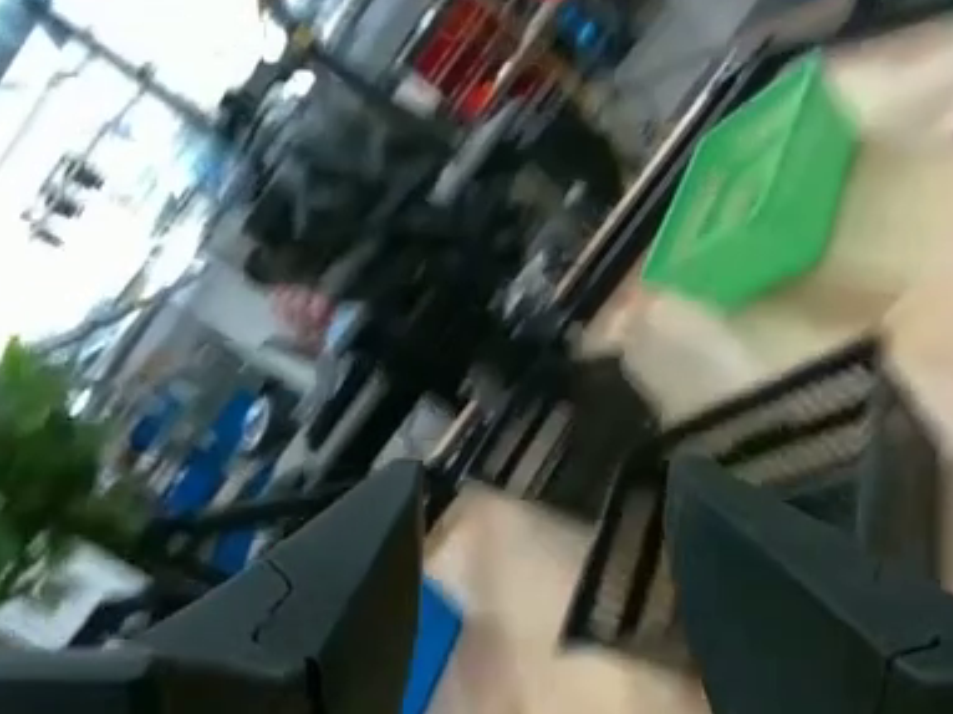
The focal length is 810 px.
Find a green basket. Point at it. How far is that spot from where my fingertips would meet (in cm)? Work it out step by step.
Where the fingertips would meet: pixel (550, 493), depth ~ 10.9 cm
Green basket: pixel (747, 227), depth ~ 47.2 cm
Forward = object depth - fingertip depth = 47.2 - 10.9 = 36.3 cm
Right of the fingertips ~ 15.0 cm
Down from the fingertips ~ -9.3 cm
Total distance = sqrt(forward**2 + right**2 + down**2) = sqrt(36.3**2 + 15.0**2 + (-9.3)**2) = 40.4 cm
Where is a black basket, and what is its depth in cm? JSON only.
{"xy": [819, 436], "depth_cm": 33.5}
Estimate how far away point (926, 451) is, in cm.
30.0
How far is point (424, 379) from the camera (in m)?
1.262
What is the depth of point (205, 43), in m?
3.781
